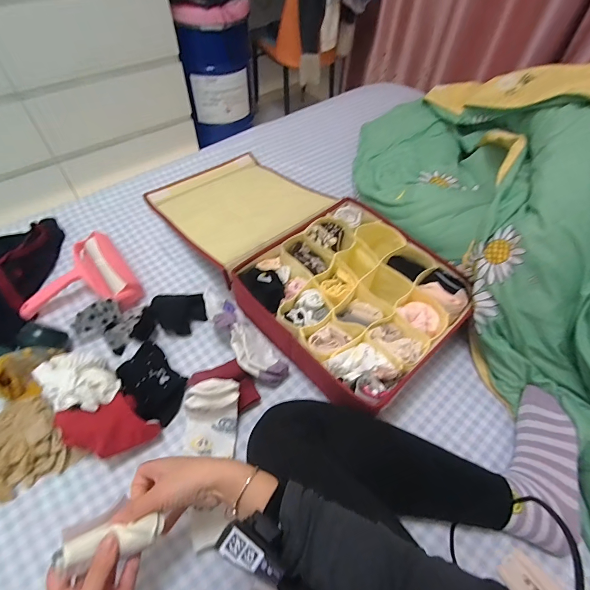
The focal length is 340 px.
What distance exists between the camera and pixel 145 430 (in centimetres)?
50.7

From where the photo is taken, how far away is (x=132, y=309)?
2.144 feet

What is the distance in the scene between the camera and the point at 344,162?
0.966m

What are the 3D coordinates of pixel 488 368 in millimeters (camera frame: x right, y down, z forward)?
(348, 132, 598)

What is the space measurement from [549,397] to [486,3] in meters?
1.580

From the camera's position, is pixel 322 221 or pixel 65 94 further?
pixel 65 94

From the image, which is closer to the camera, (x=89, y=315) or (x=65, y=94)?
(x=89, y=315)

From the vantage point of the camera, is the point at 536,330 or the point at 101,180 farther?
the point at 101,180

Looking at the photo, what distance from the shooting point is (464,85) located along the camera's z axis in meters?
0.905

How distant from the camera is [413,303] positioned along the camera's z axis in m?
0.615

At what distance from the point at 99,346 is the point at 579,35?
1689 mm

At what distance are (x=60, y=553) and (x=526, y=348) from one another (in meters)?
0.663

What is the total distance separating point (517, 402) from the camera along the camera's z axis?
22.65 inches

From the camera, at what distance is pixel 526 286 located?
516 millimetres

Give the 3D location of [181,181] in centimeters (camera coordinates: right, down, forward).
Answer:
(-29.5, -29.4, 91.0)

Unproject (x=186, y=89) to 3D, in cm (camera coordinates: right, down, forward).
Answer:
(-46.6, -88.6, 152.0)

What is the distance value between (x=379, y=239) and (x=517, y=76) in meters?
0.480

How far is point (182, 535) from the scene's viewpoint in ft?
1.515

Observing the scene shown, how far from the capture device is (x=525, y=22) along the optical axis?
1.283 metres

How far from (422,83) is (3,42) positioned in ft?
5.516

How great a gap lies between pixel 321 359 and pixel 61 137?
4.669 ft

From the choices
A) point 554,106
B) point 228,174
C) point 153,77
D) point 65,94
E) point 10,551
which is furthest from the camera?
point 153,77

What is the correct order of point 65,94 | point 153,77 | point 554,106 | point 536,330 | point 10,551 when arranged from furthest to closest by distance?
point 153,77 → point 65,94 → point 554,106 → point 536,330 → point 10,551
